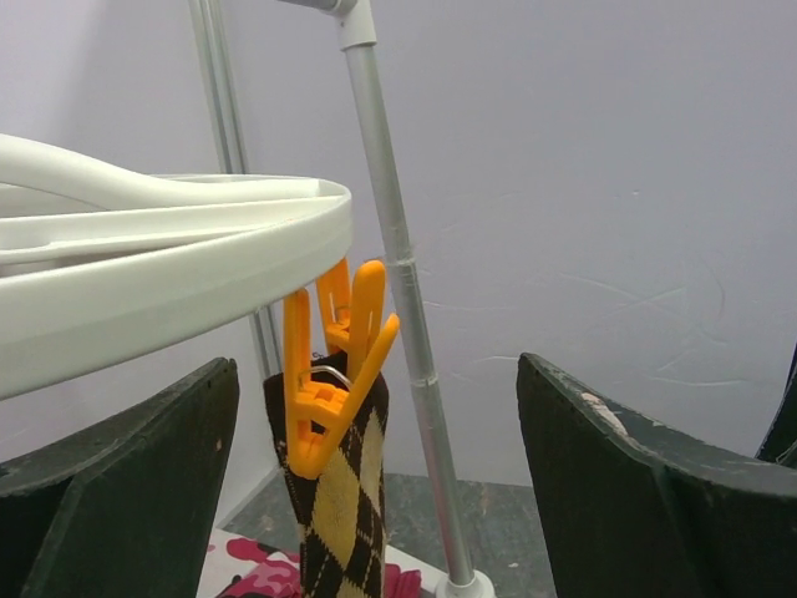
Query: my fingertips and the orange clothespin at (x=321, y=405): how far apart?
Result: Roughly 2.5cm.
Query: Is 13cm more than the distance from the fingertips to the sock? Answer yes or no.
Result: Yes.
